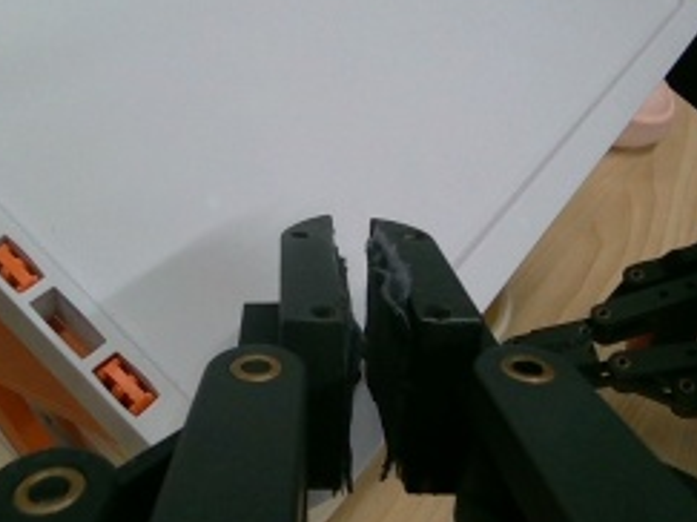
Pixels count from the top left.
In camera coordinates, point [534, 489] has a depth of 0.058 metres.
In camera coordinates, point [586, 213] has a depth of 0.418 metres.
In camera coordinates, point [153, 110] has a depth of 0.120 metres.
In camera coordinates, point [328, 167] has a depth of 0.129 metres.
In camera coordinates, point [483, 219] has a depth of 0.137 metres.
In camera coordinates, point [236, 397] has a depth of 0.066 metres.
